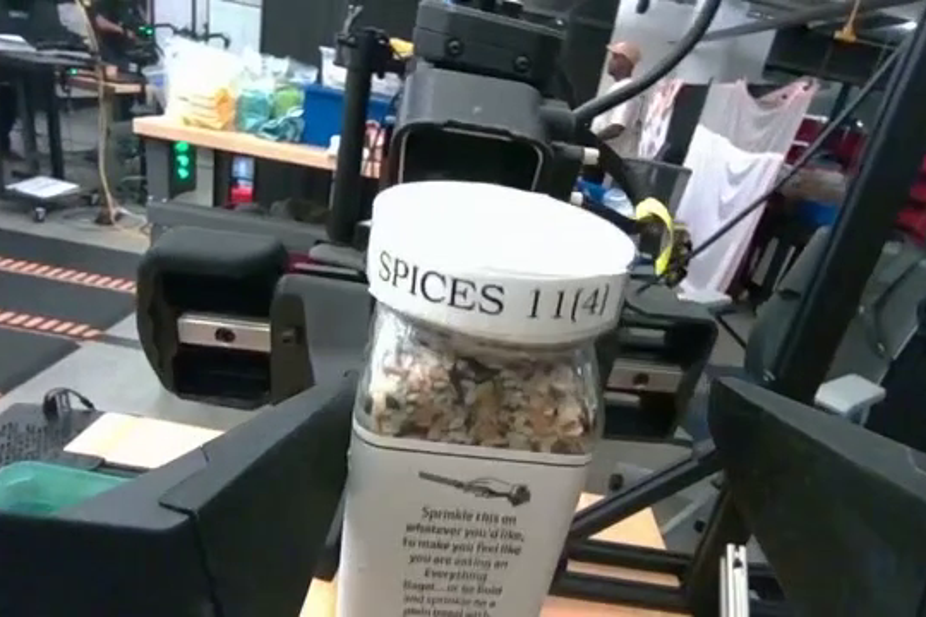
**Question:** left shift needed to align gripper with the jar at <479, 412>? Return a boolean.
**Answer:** true

